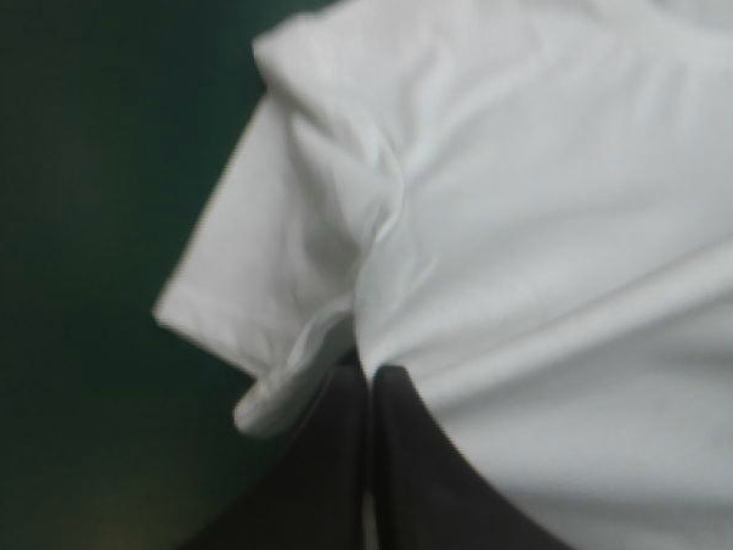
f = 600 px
### So how far is the spot at (x=412, y=430) from the spot at (x=331, y=415) (mm)?
13

### Work out how far the spot at (x=333, y=545) is from the camera's viewpoint. Give it in mm.
63

### Tell me the distance from the viewpoint to the spot at (x=337, y=396). Give it in mm.
102

### how far is it the spot at (x=376, y=460) to the spot at (x=441, y=461)
Give it in mm.
23

### When you look at this picture and think about how far things are from the camera, which would you say is nearer, the spot at (x=376, y=460) or the spot at (x=441, y=461)?
spot at (x=441, y=461)

### Let me know the depth of the spot at (x=336, y=430). Give it in mm.
91

### How far away does the spot at (x=331, y=415) sit from the point where this was shot (mm)?
95

### Estimate depth: the spot at (x=412, y=430). Give it in mm.
91

